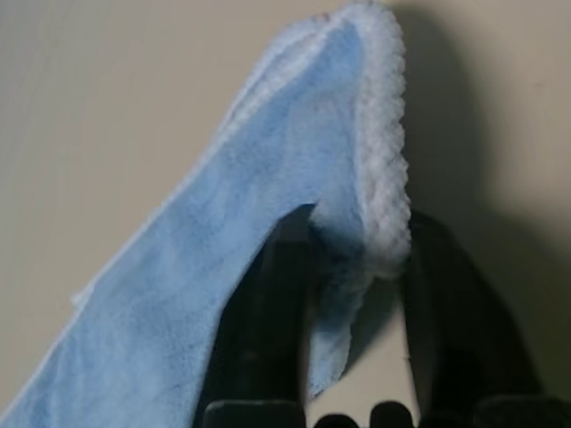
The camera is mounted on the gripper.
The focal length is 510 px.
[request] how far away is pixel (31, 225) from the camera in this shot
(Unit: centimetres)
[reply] It's roughly 45.8 cm from the lens.
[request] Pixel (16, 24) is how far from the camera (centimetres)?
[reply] It's about 68.9 cm away.
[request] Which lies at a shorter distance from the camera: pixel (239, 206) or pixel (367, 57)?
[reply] That's pixel (367, 57).
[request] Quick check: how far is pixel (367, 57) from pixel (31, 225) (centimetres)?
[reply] Roughly 41.8 cm in a straight line.
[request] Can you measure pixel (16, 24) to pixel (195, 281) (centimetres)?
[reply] Best guess: 66.8 cm.
